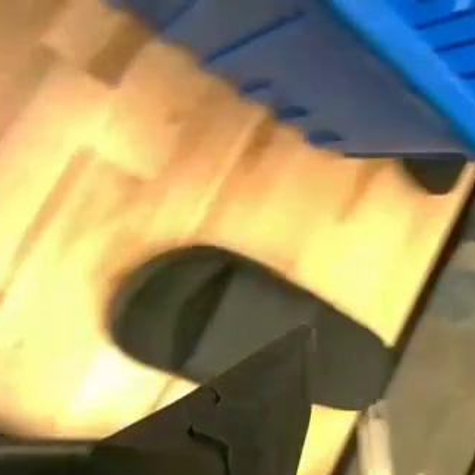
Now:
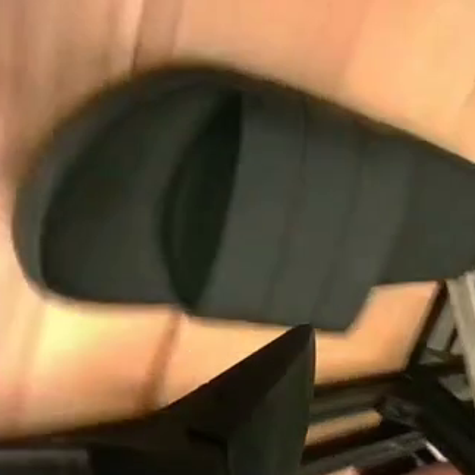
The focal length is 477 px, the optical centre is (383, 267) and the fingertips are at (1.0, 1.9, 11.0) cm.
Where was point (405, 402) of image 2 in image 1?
out of view
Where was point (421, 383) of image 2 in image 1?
out of view
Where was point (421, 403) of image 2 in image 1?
out of view
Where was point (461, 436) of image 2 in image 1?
out of view
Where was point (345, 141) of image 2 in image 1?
[278, 291]
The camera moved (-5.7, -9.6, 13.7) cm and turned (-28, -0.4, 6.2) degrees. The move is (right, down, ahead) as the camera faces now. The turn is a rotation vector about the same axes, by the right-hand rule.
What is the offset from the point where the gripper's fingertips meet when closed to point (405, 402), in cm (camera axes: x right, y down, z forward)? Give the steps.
In image 1: out of view, so can't triangulate
Depth: about 33.9 cm
Right of the camera = (x - centre x) * depth / focal length = (405 - 383) * 33.9 / 477 = 1.6 cm
Down from the camera = (y - centre y) * depth / focal length = (402 - 267) * 33.9 / 477 = 9.6 cm
From the fingertips = (right, down, depth) - fingertips = (1.6, 9.6, 33.9) - (1.0, 1.9, 11.0) = (0.6, 7.7, 22.9) cm
Is that point where the fingertips would close? no
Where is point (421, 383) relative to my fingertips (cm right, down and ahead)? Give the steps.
In image 1: out of view, so can't triangulate
Depth: about 35.2 cm
Right of the camera = (x - centre x) * depth / focal length = (421 - 383) * 35.2 / 477 = 2.8 cm
Down from the camera = (y - centre y) * depth / focal length = (383 - 267) * 35.2 / 477 = 8.6 cm
From the fingertips = (right, down, depth) - fingertips = (2.8, 8.6, 35.2) - (1.0, 1.9, 11.0) = (1.8, 6.7, 24.2) cm
Is that point where the fingertips would close? no
